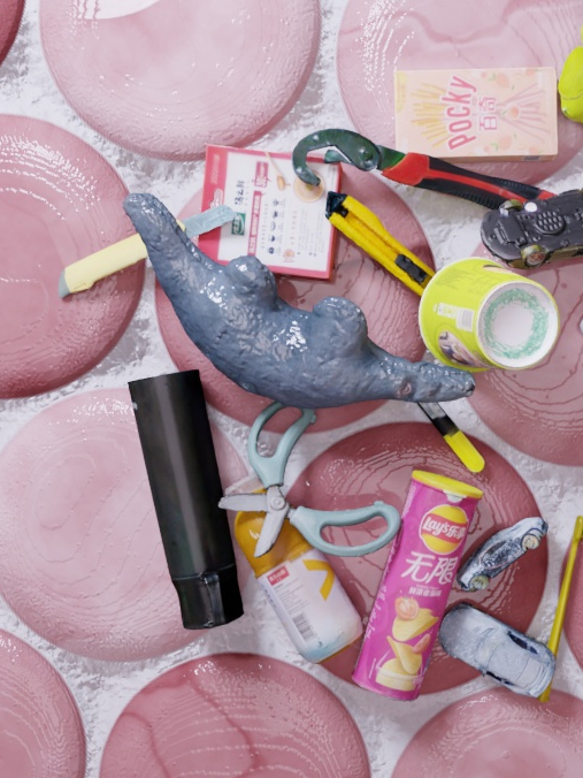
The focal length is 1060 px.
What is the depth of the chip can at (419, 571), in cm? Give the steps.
Opposite edges: (449, 477), (379, 694)
Physical size across the view ≈ 22.0 cm
Size in pixels = √((449 - 379)² + (694 - 477)²) = 228 px
Distance = focal length · physical size / size in pixels = 1060 · 22.0 / 228 = 102.3 cm
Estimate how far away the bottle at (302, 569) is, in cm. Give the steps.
Opposite edges: (241, 480), (340, 651)
Physical size across the view ≈ 19.1 cm
Size in pixels = √((340 - 241)² + (651 - 480)²) = 198 px
Distance = focal length · physical size / size in pixels = 1060 · 19.1 / 198 = 102.3 cm
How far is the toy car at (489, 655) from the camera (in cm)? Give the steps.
Opposite edges: (442, 621), (552, 679)
Physical size across the view ≈ 12.2 cm
Size in pixels = √((552 - 442)² + (679 - 621)²) = 124 px
Distance = focal length · physical size / size in pixels = 1060 · 12.2 / 124 = 104.3 cm
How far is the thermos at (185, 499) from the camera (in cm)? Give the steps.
Opposite edges: (162, 374), (216, 627)
Physical size across the view ≈ 24.5 cm
Size in pixels = √((216 - 162)² + (627 - 374)²) = 259 px
Distance = focal length · physical size / size in pixels = 1060 · 24.5 / 259 = 100.3 cm
